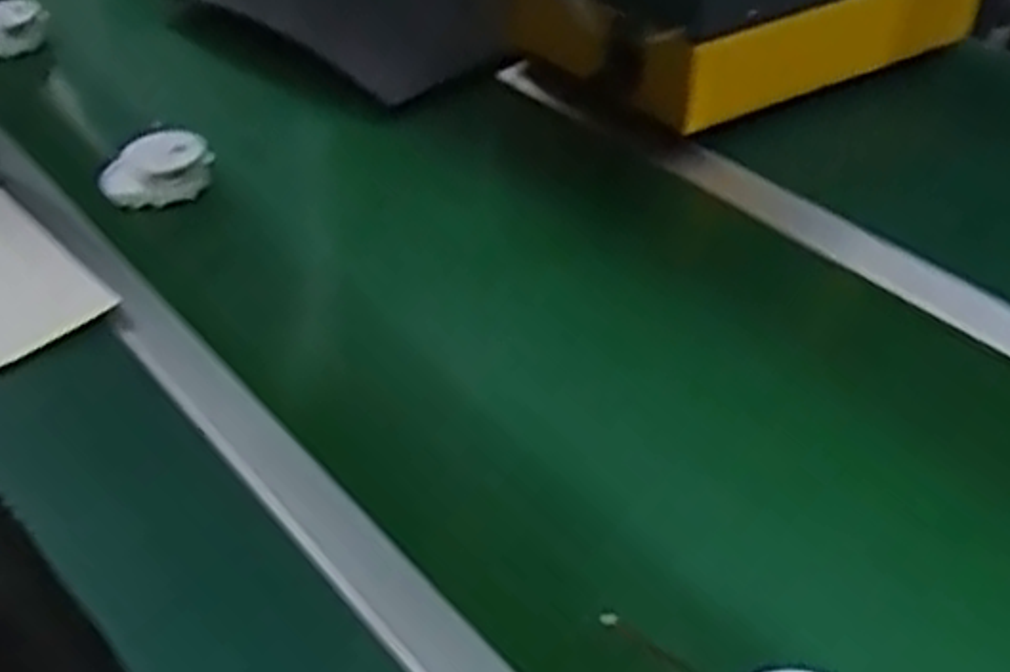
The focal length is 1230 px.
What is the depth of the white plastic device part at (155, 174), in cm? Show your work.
Edges: (97, 183), (214, 157)
True size ≈ 9.5 cm
Size in the image = sqrt((214 - 97)^2 + (183 - 157)^2) = 120 px
Distance from the camera = focal length * true size / size in the image = 1230 * 9.5 / 120 = 97.4 cm
